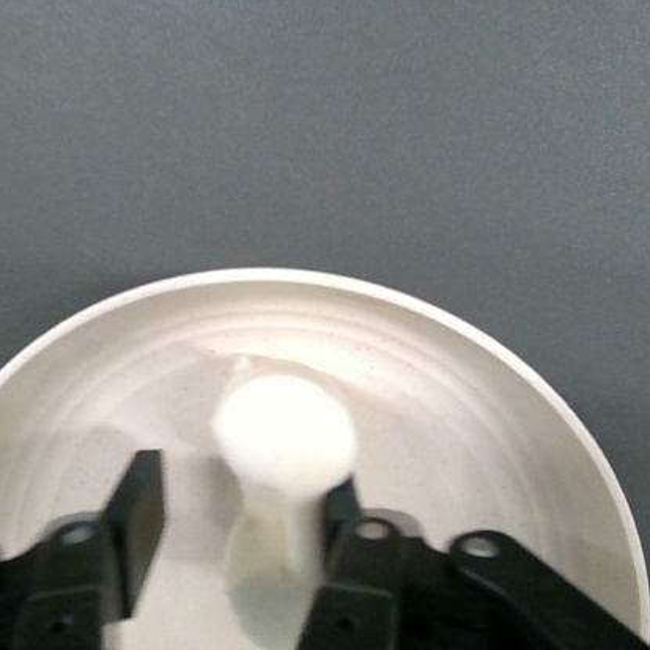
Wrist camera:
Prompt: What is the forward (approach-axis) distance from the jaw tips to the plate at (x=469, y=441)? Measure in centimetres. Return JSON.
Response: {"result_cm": 0.9}

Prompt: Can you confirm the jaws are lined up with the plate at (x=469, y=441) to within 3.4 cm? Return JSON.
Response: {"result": false}

